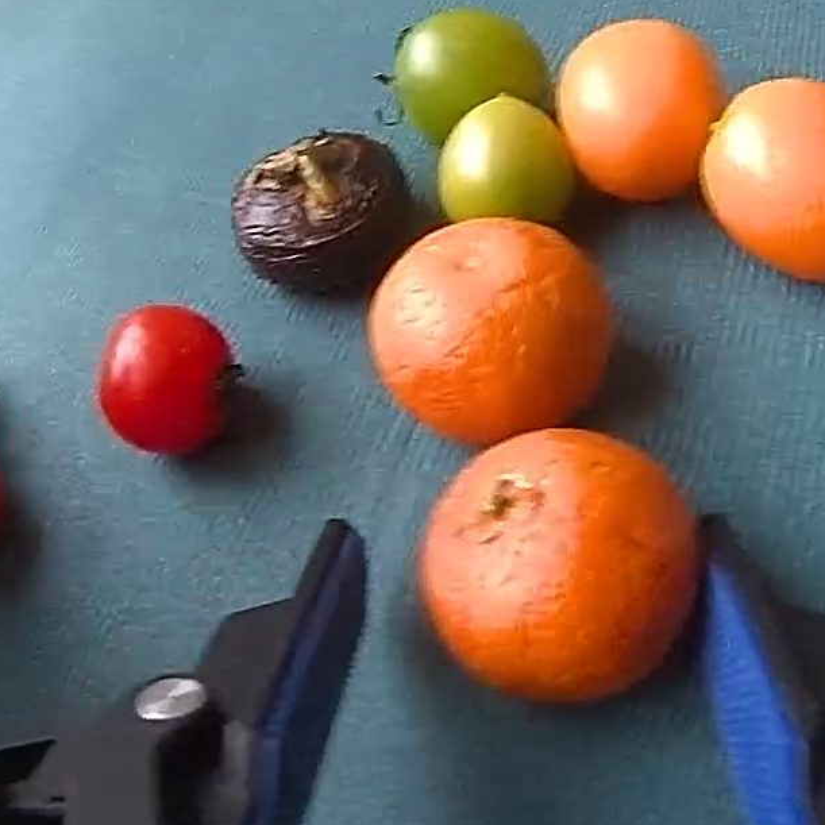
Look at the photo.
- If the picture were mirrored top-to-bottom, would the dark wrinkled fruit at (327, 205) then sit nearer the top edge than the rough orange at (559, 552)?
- No.
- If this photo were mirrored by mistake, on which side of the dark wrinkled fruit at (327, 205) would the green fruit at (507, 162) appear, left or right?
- Left.
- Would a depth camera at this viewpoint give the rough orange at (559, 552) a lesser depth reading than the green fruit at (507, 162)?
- Yes.
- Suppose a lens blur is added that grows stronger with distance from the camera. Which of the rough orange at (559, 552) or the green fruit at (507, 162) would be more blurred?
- The green fruit.
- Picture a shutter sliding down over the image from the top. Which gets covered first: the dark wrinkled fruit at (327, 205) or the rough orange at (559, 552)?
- The dark wrinkled fruit.
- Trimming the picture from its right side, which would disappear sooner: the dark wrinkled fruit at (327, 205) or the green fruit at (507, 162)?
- The green fruit.
